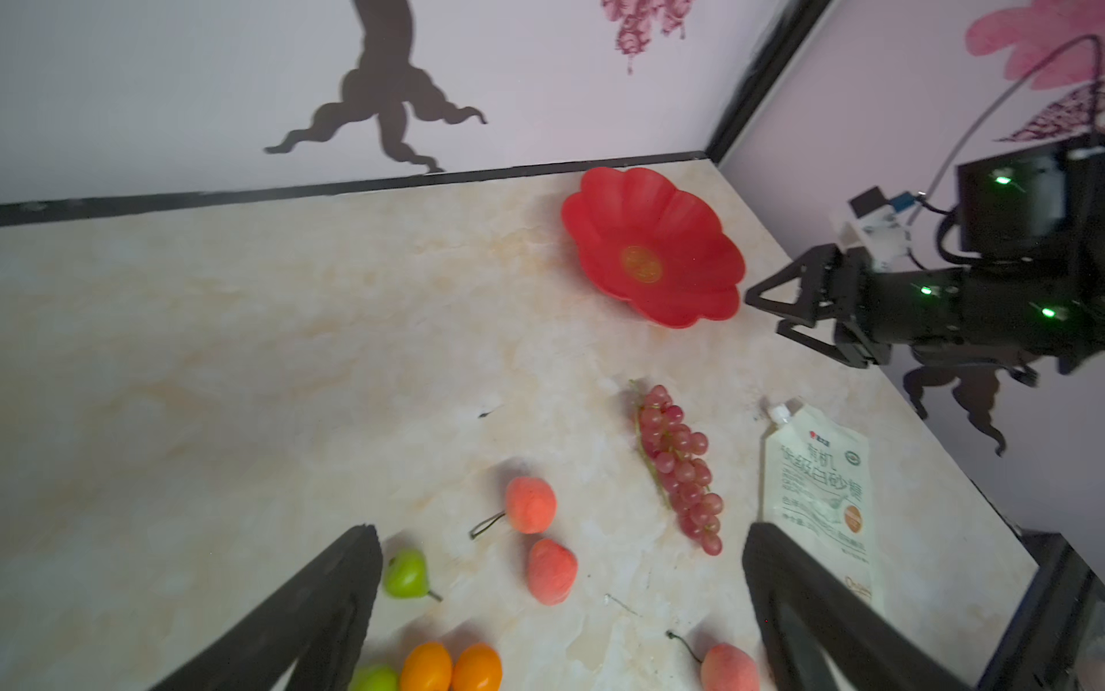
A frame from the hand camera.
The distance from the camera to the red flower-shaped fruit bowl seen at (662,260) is 552 mm.
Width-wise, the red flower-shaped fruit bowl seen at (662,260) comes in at 245 mm.
